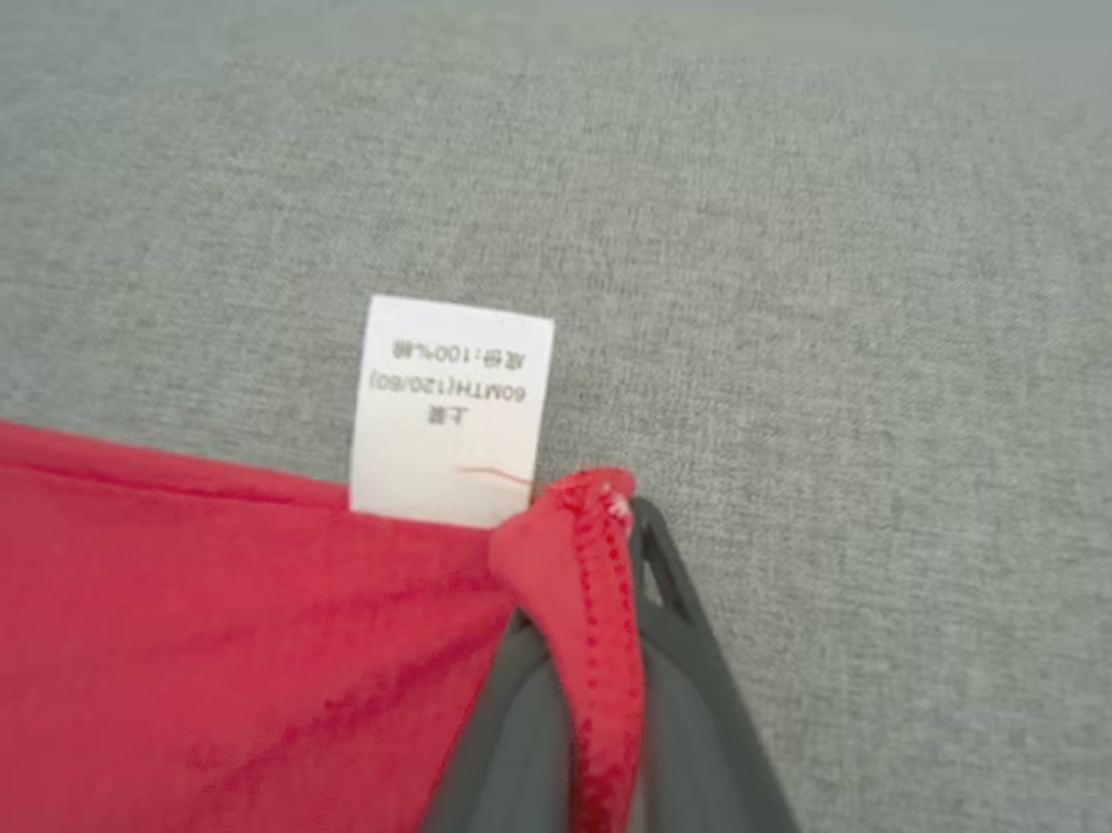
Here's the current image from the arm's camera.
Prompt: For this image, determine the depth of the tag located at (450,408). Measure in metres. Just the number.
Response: 0.104

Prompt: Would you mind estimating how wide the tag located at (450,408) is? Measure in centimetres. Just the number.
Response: 2.8

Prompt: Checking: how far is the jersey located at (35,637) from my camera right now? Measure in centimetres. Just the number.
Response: 10.1

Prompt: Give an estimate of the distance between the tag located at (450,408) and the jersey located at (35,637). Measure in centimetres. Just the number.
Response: 7.1

